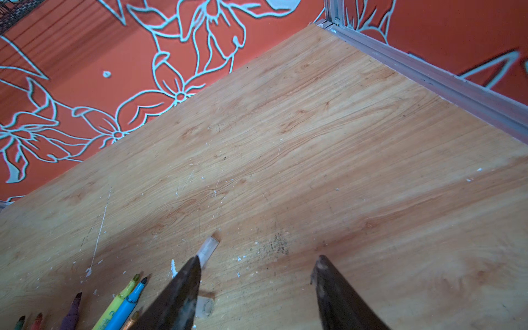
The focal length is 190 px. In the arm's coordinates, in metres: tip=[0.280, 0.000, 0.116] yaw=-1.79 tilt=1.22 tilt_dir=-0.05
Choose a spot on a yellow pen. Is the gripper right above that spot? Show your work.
Yellow pen: at (118, 300)
Where the gripper would land: (304, 292)
Offset right in the image ≈ -0.223 m
Offset up in the image ≈ 0.002 m
Image right, in the arm's axes = (cos(yaw), sin(yaw)) = (cos(-1.79), sin(-1.79)) = (-0.217, -0.976)
Image up, in the arm's axes = (-sin(yaw), cos(yaw)) = (0.976, -0.217)
Move = offset right × image right + offset up × image up = -0.223 × (-0.217, -0.976) + 0.002 × (0.976, -0.217) = (0.050, 0.217) m
New position = tip + move = (0.280, 0.000) + (0.050, 0.217) = (0.330, 0.217) m
Distance to move = √(0.050² + 0.217²) = 0.223 m
Lined up (within 0.02 m)? 0.223 ≥ 0.02, so no
